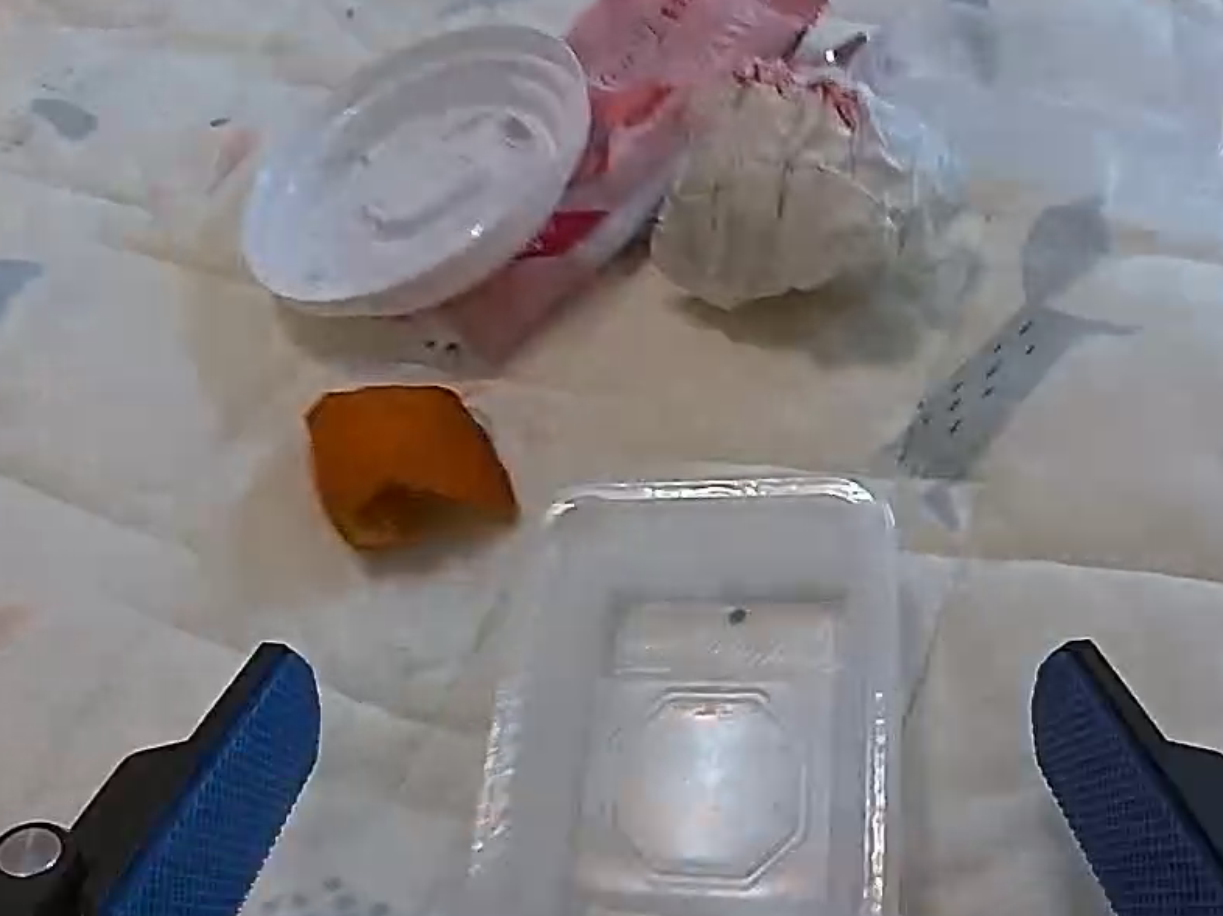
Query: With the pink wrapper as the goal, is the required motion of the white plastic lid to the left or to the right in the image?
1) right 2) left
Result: 1
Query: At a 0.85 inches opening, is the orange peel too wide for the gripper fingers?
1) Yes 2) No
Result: 1
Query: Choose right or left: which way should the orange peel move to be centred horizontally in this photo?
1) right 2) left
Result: 1
